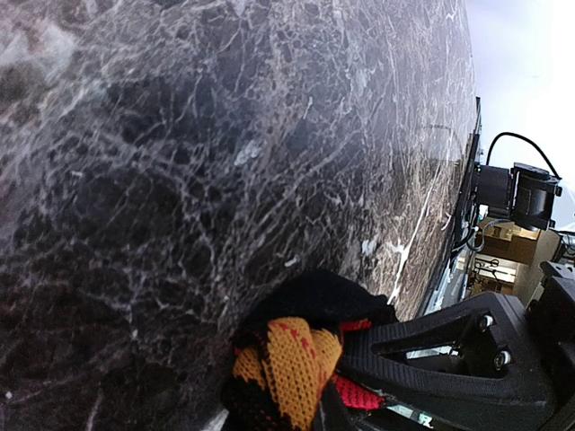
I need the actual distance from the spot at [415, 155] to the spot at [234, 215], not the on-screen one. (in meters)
A string stretched from the spot at [415, 155] to the spot at [234, 215] would measure 0.152 m.
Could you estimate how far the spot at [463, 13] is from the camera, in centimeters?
The distance between the lens and the spot at [463, 13] is 31.5 cm.
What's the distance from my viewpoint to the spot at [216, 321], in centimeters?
The spot at [216, 321] has a depth from the camera of 7.9 cm.
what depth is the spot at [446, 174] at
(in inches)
The distance between the lens and the spot at [446, 174] is 10.9 in.
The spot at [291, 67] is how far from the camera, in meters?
Along the camera's viewing axis, the spot at [291, 67] is 0.083 m out.
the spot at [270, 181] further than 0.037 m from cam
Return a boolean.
True
